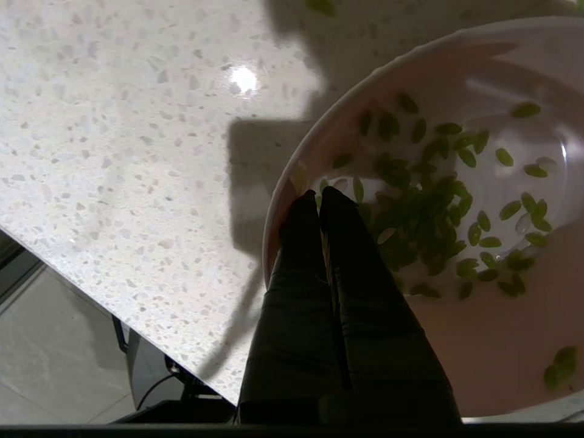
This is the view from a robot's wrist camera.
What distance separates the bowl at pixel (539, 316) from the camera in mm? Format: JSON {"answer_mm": 141}
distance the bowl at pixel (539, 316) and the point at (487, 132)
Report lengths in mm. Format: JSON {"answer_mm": 70}
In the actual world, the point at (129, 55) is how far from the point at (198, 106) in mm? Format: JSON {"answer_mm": 27}
